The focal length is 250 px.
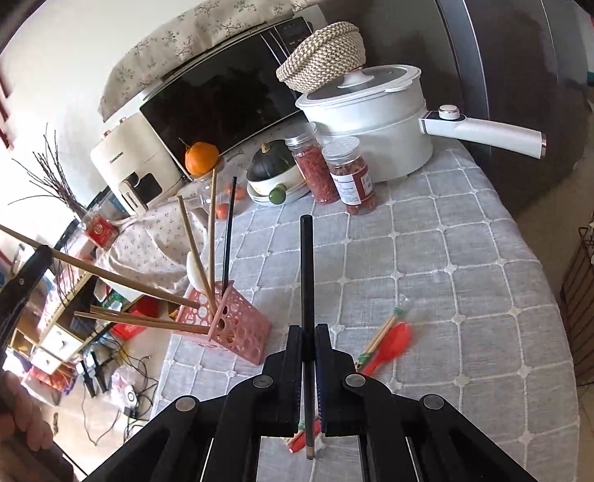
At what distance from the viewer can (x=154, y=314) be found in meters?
1.00

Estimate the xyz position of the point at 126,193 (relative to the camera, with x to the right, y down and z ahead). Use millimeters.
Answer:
(-463, -142, 563)

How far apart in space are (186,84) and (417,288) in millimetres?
615

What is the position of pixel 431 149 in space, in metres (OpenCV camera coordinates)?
(0.245, -0.177, 0.398)

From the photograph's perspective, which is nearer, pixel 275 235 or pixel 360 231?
pixel 360 231

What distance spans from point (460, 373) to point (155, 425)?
0.26 meters

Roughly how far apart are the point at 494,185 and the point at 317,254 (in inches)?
18.18

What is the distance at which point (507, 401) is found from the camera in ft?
0.44

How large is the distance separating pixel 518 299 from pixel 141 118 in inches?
34.75

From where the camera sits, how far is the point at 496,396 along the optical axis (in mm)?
145

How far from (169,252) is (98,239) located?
290 mm

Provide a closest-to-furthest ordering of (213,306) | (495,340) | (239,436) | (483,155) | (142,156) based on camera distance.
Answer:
(239,436) → (495,340) → (213,306) → (483,155) → (142,156)

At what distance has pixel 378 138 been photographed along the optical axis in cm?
35.3

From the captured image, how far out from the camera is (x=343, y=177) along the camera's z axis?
1.166 ft

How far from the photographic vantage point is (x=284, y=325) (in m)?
0.32

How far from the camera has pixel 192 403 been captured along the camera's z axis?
56 mm

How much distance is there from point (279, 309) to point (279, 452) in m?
0.20

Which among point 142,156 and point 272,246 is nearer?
point 272,246

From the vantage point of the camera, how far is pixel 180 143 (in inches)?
21.46

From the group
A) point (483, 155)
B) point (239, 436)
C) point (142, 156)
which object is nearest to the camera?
point (239, 436)

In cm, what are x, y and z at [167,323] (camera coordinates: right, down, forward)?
(-15.4, 9.3, 25.8)

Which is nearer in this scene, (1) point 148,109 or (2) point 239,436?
(2) point 239,436

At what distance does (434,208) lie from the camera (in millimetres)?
339
